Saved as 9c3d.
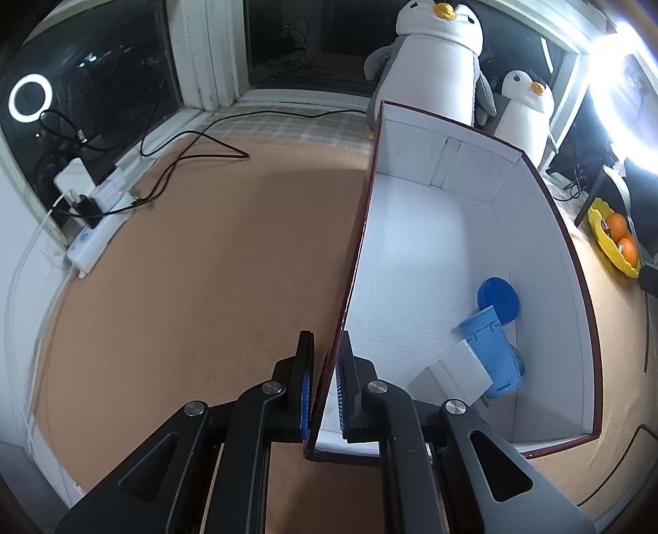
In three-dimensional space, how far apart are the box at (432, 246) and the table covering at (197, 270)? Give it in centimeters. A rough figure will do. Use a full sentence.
From the box at (432, 246) to the table covering at (197, 270) it is 24 centimetres.
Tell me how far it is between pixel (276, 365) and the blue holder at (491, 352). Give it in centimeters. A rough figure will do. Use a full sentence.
The actual distance between pixel (276, 365) and the blue holder at (491, 352) is close to 18 centimetres.
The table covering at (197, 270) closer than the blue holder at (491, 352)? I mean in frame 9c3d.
no
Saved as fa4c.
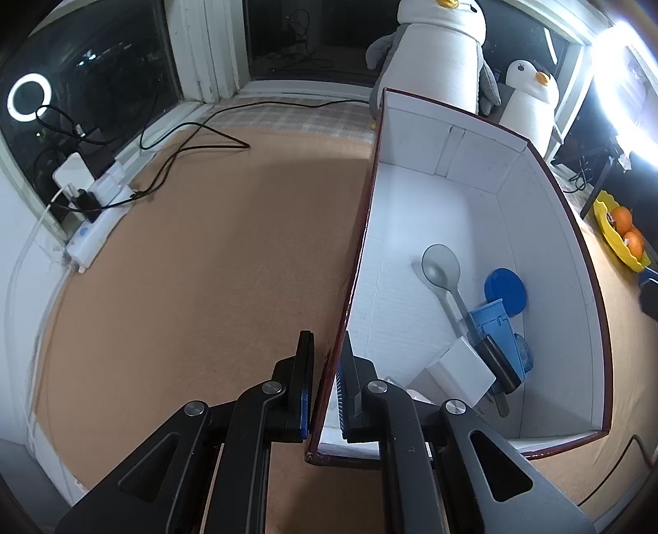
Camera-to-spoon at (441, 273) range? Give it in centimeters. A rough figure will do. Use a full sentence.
The camera sees the spoon at (441, 273) at a depth of 22 centimetres.
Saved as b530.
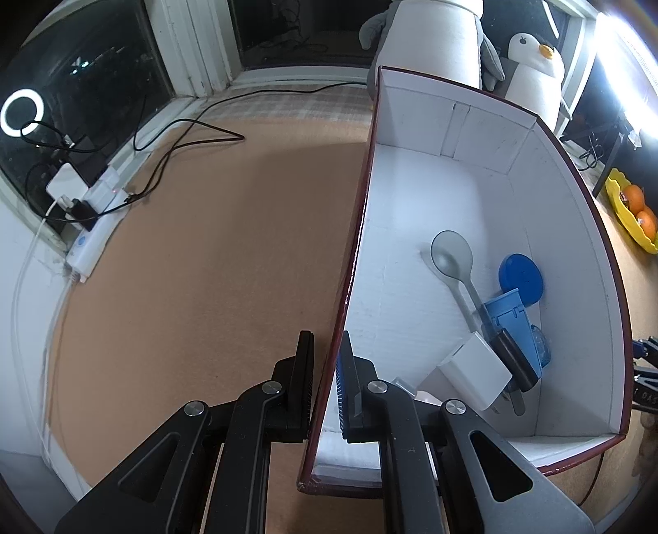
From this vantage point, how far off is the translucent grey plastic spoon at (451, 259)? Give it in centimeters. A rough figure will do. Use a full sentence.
The translucent grey plastic spoon at (451, 259) has a depth from the camera of 20 centimetres.
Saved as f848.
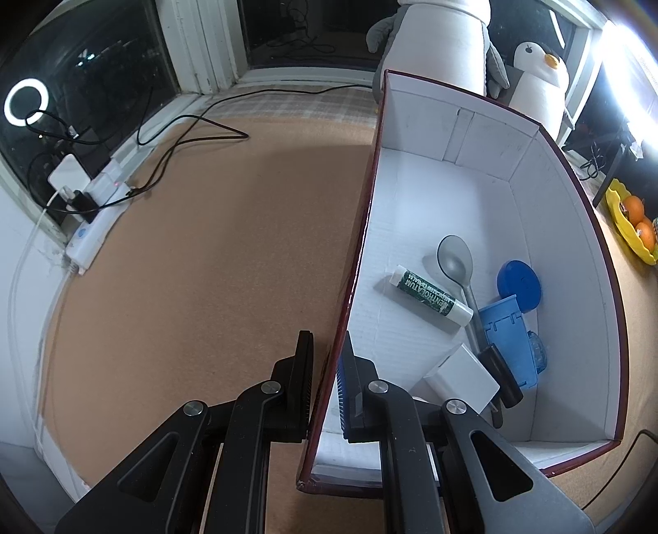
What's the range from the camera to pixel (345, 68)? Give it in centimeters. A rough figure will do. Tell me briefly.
Pixel (345, 68) has a depth from the camera of 37 centimetres.
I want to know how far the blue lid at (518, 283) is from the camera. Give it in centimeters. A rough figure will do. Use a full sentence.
From the lens, the blue lid at (518, 283) is about 18 centimetres away.
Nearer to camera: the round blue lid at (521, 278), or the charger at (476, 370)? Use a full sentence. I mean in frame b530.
Between the charger at (476, 370) and the round blue lid at (521, 278), the nearer to the camera turns out to be the charger.
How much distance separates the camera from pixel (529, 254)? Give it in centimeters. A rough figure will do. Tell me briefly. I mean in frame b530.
Pixel (529, 254) has a depth from the camera of 20 centimetres.
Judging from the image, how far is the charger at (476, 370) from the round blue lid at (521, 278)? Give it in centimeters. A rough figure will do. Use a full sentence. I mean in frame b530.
The 3D distance between the charger at (476, 370) and the round blue lid at (521, 278) comes to 10 centimetres.
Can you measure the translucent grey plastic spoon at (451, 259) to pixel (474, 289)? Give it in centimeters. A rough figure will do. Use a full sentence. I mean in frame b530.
The distance of the translucent grey plastic spoon at (451, 259) from pixel (474, 289) is about 3 centimetres.
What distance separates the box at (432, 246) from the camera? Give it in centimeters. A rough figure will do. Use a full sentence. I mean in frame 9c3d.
From where the picture was taken, the box at (432, 246) is about 25 centimetres away.
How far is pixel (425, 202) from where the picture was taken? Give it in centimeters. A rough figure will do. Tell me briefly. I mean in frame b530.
Pixel (425, 202) lies at roughly 23 centimetres from the camera.
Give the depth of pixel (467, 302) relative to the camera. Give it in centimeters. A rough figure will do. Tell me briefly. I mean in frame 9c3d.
The z-distance from the camera to pixel (467, 302) is 22 centimetres.
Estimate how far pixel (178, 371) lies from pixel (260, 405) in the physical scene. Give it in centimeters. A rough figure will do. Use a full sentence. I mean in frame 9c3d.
The direct distance between pixel (260, 405) and pixel (178, 371) works out to 15 centimetres.
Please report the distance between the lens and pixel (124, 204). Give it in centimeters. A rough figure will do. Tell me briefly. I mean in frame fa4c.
The camera sees pixel (124, 204) at a depth of 24 centimetres.
